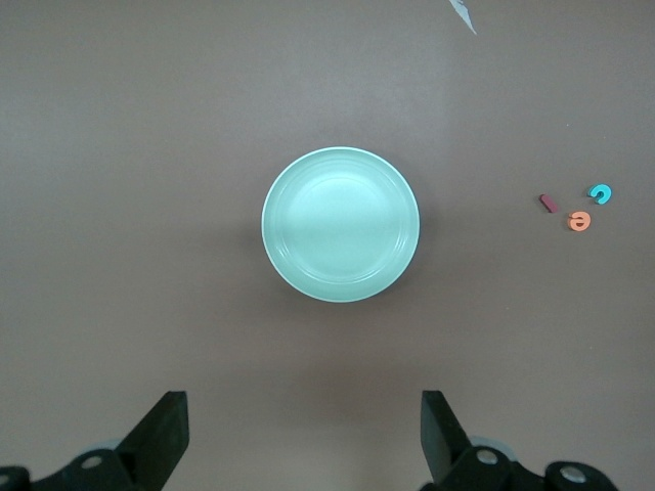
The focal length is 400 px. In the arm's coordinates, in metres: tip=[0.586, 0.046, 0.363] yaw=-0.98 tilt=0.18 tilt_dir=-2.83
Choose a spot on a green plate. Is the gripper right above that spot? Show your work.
Green plate: at (340, 224)
Where the gripper would land: (336, 224)
Gap right in the picture ≈ 0.005 m
Gap up in the picture ≈ 0.000 m
Picture right, in the arm's axes = (cos(yaw), sin(yaw)) = (cos(-0.98), sin(-0.98)) = (0.557, -0.830)
Picture up, in the arm's axes = (-sin(yaw), cos(yaw)) = (0.830, 0.557)
Move = gap right × picture right + gap up × picture up = 0.005 × (0.557, -0.830) + 0.000 × (0.830, 0.557) = (0.003, -0.004) m
New position = tip + move = (0.586, 0.046) + (0.003, -0.004) = (0.589, 0.042) m
Length of the move = √(0.003² + (-0.004)²) = 0.005 m
Lined up (within 0.02 m)? 0.005 < 0.02, so yes
